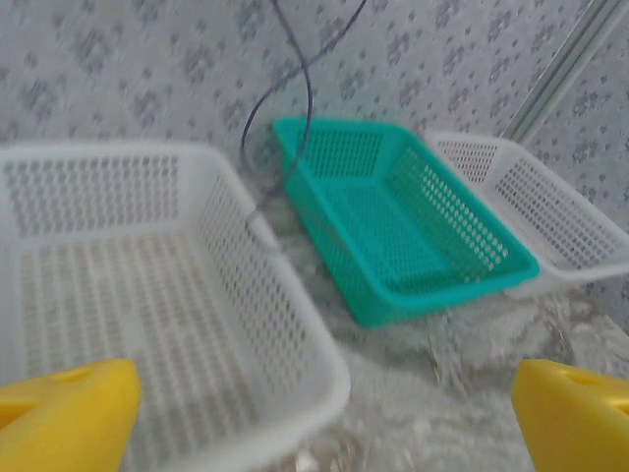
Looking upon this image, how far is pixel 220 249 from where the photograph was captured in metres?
0.444

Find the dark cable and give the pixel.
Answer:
(310,97)

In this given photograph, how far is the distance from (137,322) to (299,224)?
264 mm

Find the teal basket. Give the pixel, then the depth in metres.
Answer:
[432, 246], 0.614 metres

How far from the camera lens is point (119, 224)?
0.452 metres

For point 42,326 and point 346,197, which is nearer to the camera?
point 42,326

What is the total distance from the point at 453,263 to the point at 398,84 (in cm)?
30.1

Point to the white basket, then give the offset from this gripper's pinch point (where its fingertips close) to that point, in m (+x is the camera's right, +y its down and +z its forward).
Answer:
[295, 324], offset (-0.022, 0.042, 0.246)

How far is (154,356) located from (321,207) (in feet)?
0.763

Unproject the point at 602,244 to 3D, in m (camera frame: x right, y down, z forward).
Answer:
(0.484, 0.013, 0.651)

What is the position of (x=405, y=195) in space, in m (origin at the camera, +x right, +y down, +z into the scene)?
(0.148, -0.071, 0.665)

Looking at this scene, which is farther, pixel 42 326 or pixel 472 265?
pixel 472 265

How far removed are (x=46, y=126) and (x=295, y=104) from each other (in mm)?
325

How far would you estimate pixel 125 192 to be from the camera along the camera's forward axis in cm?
44.0

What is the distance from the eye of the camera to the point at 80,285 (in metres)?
0.392

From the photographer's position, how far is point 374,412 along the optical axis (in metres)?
0.396

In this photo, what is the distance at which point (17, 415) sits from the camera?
72 millimetres

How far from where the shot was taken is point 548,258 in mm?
703

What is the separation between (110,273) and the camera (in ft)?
1.350

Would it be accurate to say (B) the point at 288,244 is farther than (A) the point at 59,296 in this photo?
Yes
